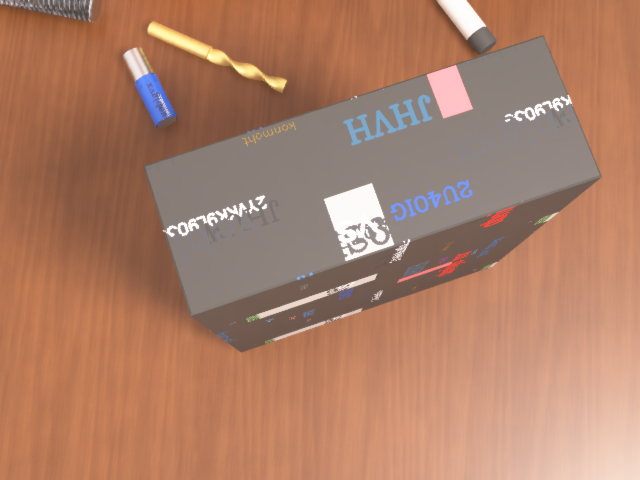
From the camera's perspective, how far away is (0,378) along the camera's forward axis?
1.735 feet

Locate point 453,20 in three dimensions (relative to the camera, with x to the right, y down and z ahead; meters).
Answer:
(0.084, -0.137, 0.562)

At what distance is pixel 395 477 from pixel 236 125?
232mm

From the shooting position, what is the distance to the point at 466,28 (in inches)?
21.91

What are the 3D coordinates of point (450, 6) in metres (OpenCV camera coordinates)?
(0.081, -0.145, 0.559)

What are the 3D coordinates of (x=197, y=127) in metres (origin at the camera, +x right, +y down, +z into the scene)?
(-0.076, -0.070, 0.557)

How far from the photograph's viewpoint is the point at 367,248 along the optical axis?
324 millimetres

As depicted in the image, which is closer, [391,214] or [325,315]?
[391,214]

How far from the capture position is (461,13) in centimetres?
55.7

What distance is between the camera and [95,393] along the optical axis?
1.730 feet

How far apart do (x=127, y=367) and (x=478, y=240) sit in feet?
0.793

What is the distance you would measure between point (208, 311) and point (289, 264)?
0.034 meters

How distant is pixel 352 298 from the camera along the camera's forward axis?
1.467 feet

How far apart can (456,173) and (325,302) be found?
11.9 cm

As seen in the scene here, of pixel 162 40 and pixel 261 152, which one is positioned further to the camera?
pixel 162 40

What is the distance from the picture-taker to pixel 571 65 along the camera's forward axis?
565 millimetres

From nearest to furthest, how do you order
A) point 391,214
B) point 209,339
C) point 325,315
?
point 391,214
point 325,315
point 209,339

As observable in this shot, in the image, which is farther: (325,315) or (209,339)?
(209,339)

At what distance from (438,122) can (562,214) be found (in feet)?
0.787

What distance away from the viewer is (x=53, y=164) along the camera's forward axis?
0.553 meters

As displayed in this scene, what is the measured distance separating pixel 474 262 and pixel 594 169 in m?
0.155

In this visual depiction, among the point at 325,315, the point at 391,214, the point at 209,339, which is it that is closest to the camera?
the point at 391,214

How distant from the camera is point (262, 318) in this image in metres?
0.401
